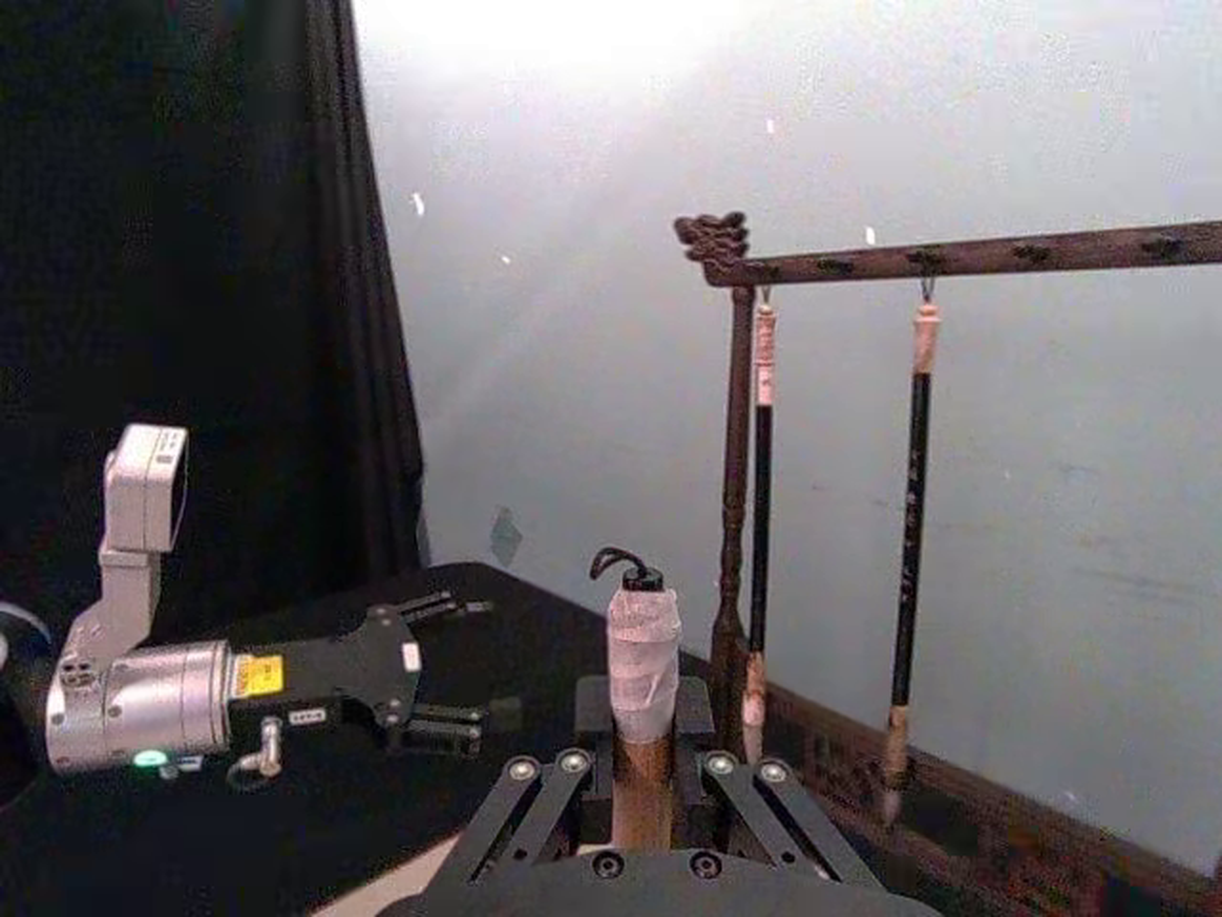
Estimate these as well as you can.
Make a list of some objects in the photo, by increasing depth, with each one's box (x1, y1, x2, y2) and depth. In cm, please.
dark wooden brush rack: [674, 212, 1222, 917]; 33.3 cm
black curtain: [0, 0, 422, 640]; 88.0 cm

